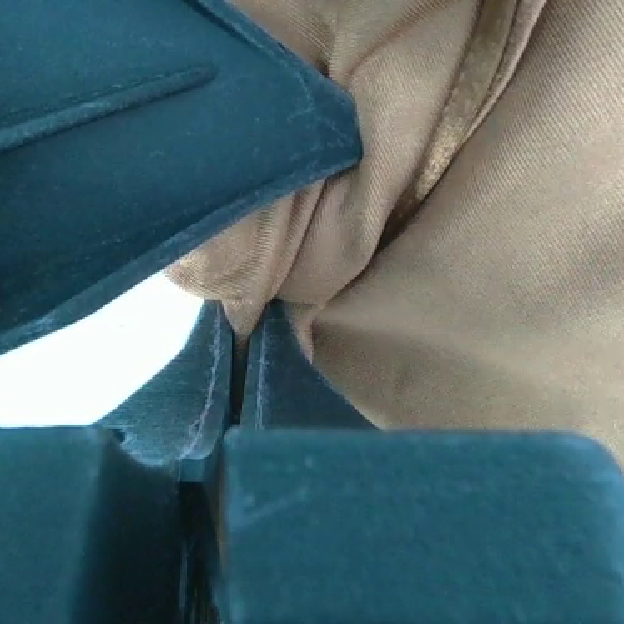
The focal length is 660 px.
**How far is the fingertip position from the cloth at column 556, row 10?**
approx 3 in

